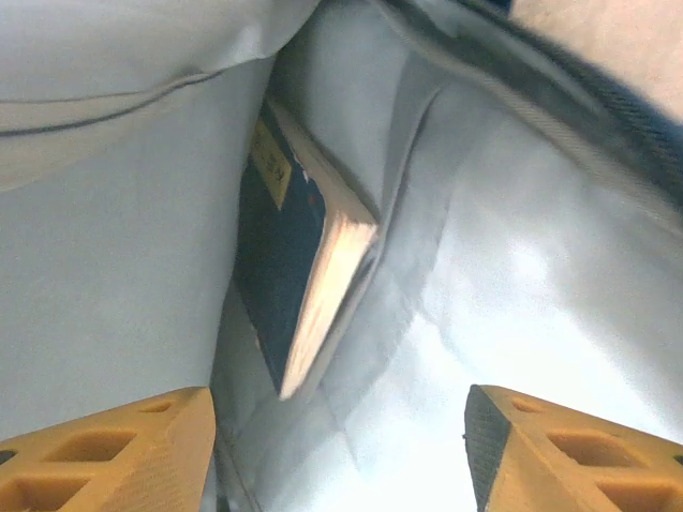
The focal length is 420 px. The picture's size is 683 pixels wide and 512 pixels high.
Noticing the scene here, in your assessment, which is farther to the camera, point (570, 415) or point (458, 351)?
point (458, 351)

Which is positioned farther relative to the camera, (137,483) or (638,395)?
(638,395)

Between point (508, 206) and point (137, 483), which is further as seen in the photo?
point (508, 206)

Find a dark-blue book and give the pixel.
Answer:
[303,268]

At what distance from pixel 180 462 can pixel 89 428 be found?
0.67 inches

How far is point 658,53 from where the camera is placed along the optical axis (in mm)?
145

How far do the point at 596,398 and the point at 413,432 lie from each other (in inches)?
3.68

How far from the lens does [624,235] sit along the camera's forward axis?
0.492 feet

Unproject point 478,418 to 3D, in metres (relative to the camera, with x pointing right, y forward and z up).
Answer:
(0.028, 0.087, -0.034)

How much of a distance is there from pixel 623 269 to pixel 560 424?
10.2 centimetres

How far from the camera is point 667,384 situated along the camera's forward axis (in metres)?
0.139

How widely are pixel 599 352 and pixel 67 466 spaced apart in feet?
0.539

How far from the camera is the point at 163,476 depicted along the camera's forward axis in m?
0.070

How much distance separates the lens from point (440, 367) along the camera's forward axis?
0.679ft

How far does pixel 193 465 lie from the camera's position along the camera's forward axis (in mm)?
83

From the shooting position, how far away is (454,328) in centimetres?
20.0

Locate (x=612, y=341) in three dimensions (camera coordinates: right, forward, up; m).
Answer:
(0.098, 0.152, -0.031)

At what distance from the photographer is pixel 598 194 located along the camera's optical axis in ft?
0.512
